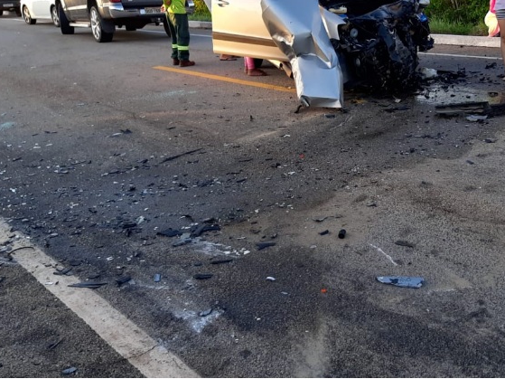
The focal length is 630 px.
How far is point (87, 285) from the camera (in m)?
3.539
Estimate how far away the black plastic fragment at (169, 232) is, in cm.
420.3
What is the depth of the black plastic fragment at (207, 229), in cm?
422.3
